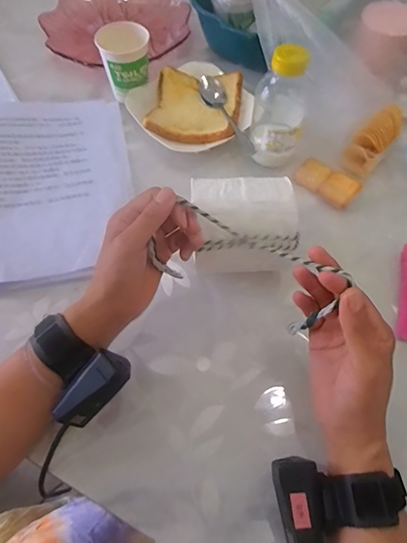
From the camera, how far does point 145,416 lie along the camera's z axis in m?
0.39

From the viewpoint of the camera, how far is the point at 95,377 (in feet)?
1.08

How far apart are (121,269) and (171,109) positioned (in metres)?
0.33

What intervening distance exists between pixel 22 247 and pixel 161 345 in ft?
0.66

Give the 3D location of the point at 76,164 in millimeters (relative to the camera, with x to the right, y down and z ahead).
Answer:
(-170, -142, 542)

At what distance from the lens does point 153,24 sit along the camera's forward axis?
71.0 cm

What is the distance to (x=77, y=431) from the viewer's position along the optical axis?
387 millimetres

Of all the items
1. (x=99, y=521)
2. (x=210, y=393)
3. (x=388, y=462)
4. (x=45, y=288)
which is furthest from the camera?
(x=99, y=521)

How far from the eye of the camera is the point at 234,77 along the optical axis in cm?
57.7

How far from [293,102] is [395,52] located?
6.44 inches

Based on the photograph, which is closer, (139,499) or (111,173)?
(139,499)

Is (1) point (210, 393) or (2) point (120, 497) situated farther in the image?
(1) point (210, 393)

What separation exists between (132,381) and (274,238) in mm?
197

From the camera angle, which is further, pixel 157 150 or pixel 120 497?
pixel 157 150

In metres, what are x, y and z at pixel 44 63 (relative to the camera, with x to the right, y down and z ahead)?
(-0.259, -0.340, 0.663)

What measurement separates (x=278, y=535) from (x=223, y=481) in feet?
0.20

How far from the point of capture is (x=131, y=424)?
1.260ft

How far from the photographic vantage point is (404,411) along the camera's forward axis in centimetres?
39.2

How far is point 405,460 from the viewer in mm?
371

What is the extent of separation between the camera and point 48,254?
46.0cm

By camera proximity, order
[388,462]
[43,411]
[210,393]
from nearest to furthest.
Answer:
[388,462]
[43,411]
[210,393]

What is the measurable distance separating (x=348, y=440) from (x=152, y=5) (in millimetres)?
753

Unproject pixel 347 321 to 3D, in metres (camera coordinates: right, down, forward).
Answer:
(0.109, 0.038, 0.307)
